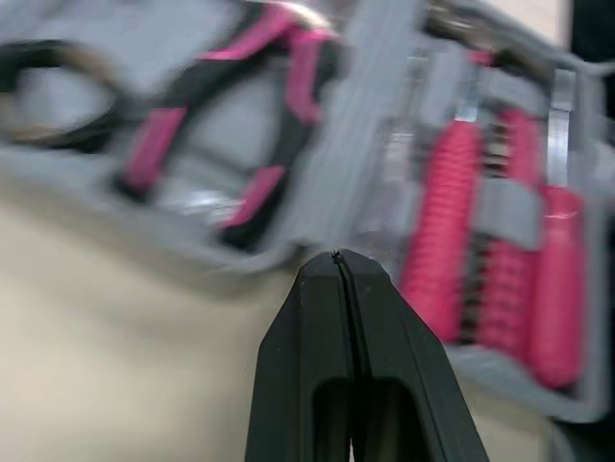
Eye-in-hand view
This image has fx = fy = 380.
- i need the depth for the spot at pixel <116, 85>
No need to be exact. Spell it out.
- twelve centimetres
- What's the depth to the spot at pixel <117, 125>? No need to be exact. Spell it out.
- eleven centimetres
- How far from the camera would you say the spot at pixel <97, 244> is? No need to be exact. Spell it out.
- eleven centimetres
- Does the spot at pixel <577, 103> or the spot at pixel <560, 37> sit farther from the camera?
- the spot at pixel <560, 37>
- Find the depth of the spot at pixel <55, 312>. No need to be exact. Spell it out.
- ten centimetres
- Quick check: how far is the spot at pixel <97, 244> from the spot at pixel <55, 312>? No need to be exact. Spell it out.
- two centimetres
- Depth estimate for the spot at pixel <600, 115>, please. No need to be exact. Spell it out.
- twenty centimetres
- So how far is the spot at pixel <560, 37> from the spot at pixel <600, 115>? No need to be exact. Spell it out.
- six centimetres
